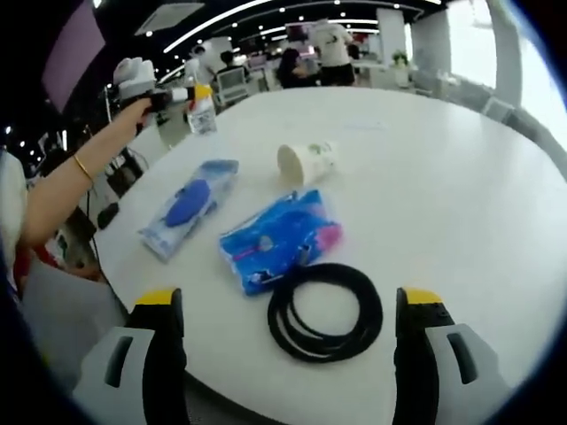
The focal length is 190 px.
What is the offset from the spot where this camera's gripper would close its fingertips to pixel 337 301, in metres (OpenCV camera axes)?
(0.037, 0.035, 0.036)

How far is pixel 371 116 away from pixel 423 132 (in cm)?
16.1

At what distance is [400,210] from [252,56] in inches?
142.25

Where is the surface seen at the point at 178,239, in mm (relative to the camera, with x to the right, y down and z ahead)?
(-165, 46, 250)

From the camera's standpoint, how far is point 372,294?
15.1 centimetres

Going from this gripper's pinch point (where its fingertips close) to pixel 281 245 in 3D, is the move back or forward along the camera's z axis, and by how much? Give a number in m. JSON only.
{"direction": "forward", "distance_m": 0.074}

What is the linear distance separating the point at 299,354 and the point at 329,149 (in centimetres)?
26.0

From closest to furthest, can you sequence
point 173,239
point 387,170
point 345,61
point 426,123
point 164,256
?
point 164,256
point 173,239
point 387,170
point 426,123
point 345,61

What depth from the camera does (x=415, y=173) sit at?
26.6 centimetres

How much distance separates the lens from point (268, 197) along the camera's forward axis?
288 millimetres

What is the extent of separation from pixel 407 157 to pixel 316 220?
247 millimetres

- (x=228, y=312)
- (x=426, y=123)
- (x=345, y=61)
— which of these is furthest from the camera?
(x=345, y=61)

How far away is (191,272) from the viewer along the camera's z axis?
21.5cm

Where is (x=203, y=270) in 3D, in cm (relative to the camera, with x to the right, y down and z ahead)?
(-10.7, 7.8, 21.4)

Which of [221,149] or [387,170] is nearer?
[387,170]

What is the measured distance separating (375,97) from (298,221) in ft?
2.369

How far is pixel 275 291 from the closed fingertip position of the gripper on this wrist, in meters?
0.058

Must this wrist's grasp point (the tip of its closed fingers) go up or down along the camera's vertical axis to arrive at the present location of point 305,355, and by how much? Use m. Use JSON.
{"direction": "down", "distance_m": 0.071}

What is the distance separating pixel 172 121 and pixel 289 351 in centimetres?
510.3

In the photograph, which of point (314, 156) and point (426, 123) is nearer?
point (314, 156)

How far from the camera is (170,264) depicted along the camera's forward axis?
0.228 m

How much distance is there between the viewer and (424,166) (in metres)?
0.274

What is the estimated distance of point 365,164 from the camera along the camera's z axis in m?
0.304

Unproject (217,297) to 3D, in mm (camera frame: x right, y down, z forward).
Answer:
(-79, 100, 187)

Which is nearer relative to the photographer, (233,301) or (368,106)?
(233,301)

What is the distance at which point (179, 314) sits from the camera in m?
0.077

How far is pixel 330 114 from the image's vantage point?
508 mm
